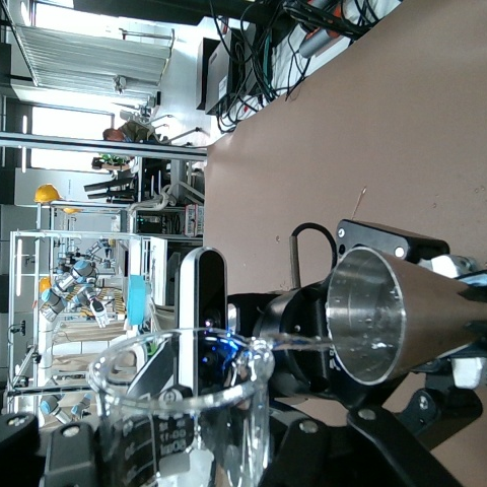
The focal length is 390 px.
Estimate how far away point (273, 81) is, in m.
0.91
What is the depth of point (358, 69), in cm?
60.0
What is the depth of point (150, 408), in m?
0.10
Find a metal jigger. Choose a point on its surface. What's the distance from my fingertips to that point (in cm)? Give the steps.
Where the fingertips would meet: pixel (200, 388), depth ≈ 16.4 cm
Metal jigger: pixel (373, 320), depth ≈ 15.8 cm
Forward = object depth − fingertip depth = 15.8 − 16.4 = -0.6 cm
Right of the fingertips ≈ 7.0 cm
Down from the fingertips ≈ -2.9 cm
Distance = √(forward² + right² + down²) = √((-0.6)² + 7.0² + (-2.9)²) = 7.6 cm
